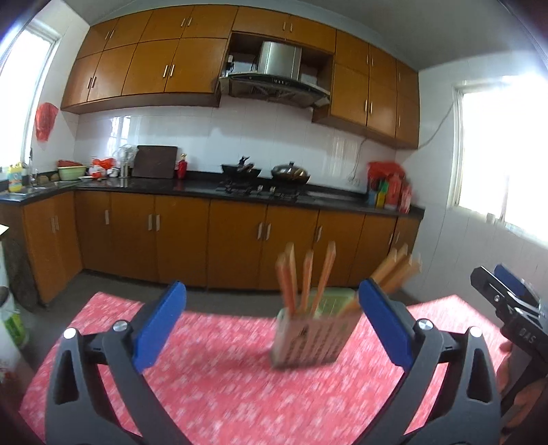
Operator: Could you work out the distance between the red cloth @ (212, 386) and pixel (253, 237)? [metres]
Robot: 1.19 m
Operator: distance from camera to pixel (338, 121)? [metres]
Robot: 1.64 m
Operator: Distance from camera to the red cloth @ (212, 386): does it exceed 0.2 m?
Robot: yes
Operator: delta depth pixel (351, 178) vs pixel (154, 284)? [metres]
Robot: 0.66 m
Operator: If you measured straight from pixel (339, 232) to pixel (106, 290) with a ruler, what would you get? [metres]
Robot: 1.85 m
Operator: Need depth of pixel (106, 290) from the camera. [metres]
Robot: 1.14 m
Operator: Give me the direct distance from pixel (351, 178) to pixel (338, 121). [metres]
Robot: 0.65 m
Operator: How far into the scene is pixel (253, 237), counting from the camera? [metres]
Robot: 1.43 m
